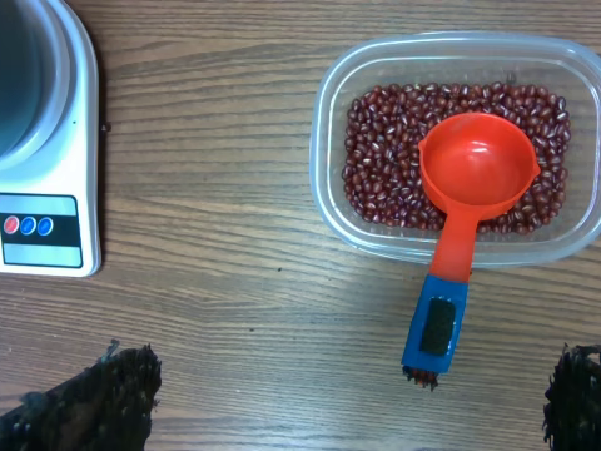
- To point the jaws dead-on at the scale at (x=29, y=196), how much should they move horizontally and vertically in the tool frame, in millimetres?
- Go 246 millimetres left and 34 millimetres down.
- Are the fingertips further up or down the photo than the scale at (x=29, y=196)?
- In the photo, the fingertips appear further down.
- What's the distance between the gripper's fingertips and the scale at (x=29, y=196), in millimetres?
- My estimate: 323 millimetres.
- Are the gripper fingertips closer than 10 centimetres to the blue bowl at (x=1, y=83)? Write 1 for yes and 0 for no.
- 0
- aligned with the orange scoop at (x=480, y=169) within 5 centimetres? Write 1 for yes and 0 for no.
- 0
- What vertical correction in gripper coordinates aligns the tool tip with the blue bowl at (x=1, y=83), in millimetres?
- It's 48 millimetres up.
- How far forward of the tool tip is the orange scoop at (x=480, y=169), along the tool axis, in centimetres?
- 17.0 centimetres forward.
